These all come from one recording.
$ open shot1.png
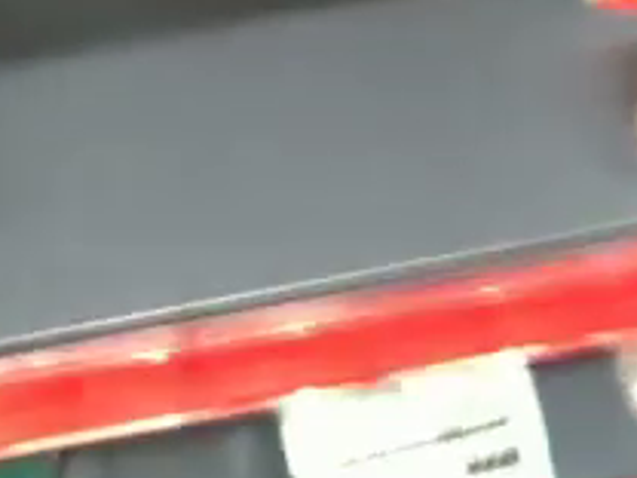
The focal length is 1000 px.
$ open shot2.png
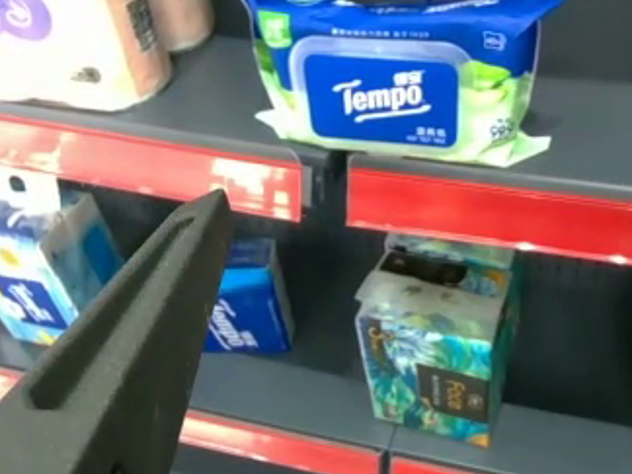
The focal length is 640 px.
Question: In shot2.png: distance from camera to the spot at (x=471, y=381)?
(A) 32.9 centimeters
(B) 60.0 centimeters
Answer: (B)

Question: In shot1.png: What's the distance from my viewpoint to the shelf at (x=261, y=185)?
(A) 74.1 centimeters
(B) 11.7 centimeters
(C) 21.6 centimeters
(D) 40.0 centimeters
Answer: (D)

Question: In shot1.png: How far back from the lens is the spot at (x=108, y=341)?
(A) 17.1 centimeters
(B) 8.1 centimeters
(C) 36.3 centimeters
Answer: (C)

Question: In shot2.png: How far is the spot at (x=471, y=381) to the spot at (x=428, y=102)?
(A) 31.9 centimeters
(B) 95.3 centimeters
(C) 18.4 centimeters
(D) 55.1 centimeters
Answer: (A)

